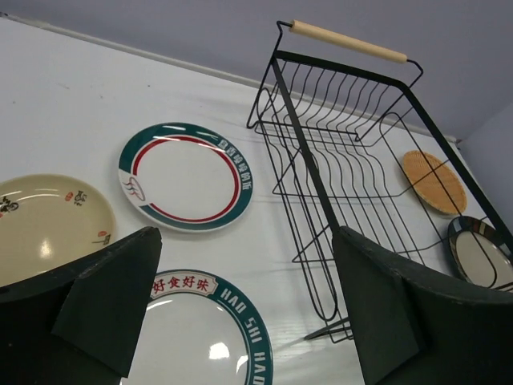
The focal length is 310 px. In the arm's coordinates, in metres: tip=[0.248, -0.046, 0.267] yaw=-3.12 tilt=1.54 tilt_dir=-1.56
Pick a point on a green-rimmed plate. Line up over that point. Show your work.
Green-rimmed plate: pixel (184, 176)
Spot straight below the gripper: (168, 344)
Gap right in the image: about -0.014 m (measured in the arm's xy plane; from this camera angle, the point appears right of the landing spot)
Gap up in the image: about 0.240 m
Image right, in the arm's axes = (cos(yaw), sin(yaw)) = (cos(-3.12), sin(-3.12)) = (-1.000, -0.022)
Image up, in the arm's axes = (-sin(yaw), cos(yaw)) = (0.022, -1.000)
Move = gap right * image right + gap up * image up = -0.014 * (-1.000, -0.022) + 0.240 * (0.022, -1.000) = (0.019, -0.240) m
Target = tip + move = (0.248, -0.046) + (0.019, -0.240) = (0.267, -0.286) m
Length of the move = sqrt(0.019^2 + (-0.240)^2) = 0.241 m
Lined up before the move (within 0.02 m)? 0.241 >= 0.02, so no
